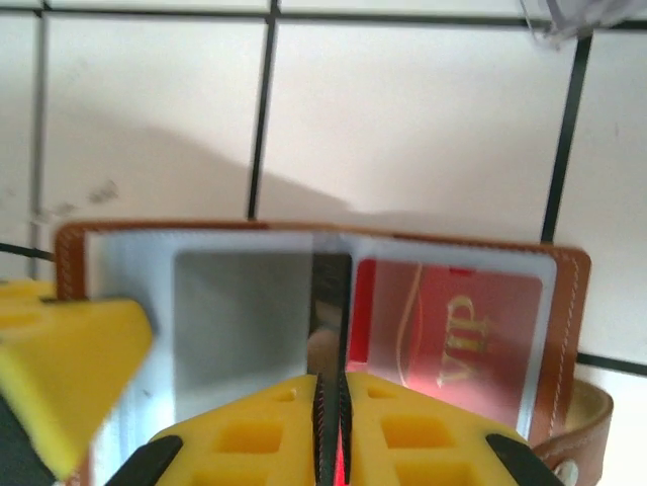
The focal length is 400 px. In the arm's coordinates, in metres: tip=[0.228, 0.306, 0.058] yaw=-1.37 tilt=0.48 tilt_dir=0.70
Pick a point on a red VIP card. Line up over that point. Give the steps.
Red VIP card: at (446, 331)
Where the gripper would land: (358, 349)
Gap right in the image ≈ 0.028 m
Gap up in the image ≈ 0.006 m
Image right, in the arm's axes = (cos(yaw), sin(yaw)) = (cos(-1.37), sin(-1.37)) = (0.199, -0.980)
Image up, in the arm's axes = (-sin(yaw), cos(yaw)) = (0.980, 0.199)
Move = gap right * image right + gap up * image up = 0.028 * (0.199, -0.980) + 0.006 * (0.980, 0.199) = (0.011, -0.026) m
Target = tip + move = (0.228, 0.306) + (0.011, -0.026) = (0.239, 0.280) m
Length of the move = sqrt(0.011^2 + (-0.026)^2) = 0.028 m
Lined up before moving (within 0.02 m)? 0.028 >= 0.02, so no
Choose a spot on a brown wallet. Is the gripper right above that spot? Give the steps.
Brown wallet: at (571, 417)
Where the gripper would land: (358, 349)
Gap right in the image ≈ 0.064 m
Gap up in the image ≈ -0.020 m
Image right, in the arm's axes = (cos(yaw), sin(yaw)) = (cos(-1.37), sin(-1.37)) = (0.199, -0.980)
Image up, in the arm's axes = (-sin(yaw), cos(yaw)) = (0.980, 0.199)
Move = gap right * image right + gap up * image up = 0.064 * (0.199, -0.980) + (-0.020) * (0.980, 0.199) = (-0.007, -0.067) m
Target = tip + move = (0.228, 0.306) + (-0.007, -0.067) = (0.221, 0.239) m
Length of the move = sqrt((-0.007)^2 + (-0.067)^2) = 0.067 m
Lined up (within 0.02 m)? 0.067 >= 0.02, so no
